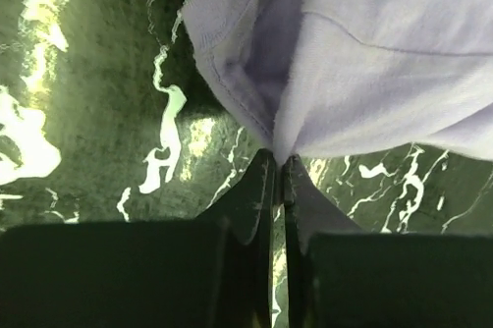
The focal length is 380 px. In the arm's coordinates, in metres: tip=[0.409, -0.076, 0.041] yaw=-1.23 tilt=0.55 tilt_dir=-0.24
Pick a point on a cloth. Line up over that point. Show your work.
Cloth: at (375, 12)
Going straight down, the gripper lands at: (280, 162)
Gap right in the picture ≈ 0.047 m
Gap up in the picture ≈ 0.052 m
Picture right, in the arm's axes = (cos(yaw), sin(yaw)) = (cos(-1.23), sin(-1.23)) = (0.334, -0.942)
Picture up, in the arm's axes = (-sin(yaw), cos(yaw)) = (0.942, 0.334)
Move = gap right × picture right + gap up × picture up = 0.047 × (0.334, -0.942) + 0.052 × (0.942, 0.334) = (0.065, -0.027) m
New position = tip + move = (0.409, -0.076) + (0.065, -0.027) = (0.474, -0.103) m
Distance to move = √(0.065² + (-0.027)²) = 0.070 m
Already lined up (within 0.02 m)? 0.070 ≥ 0.02, so no
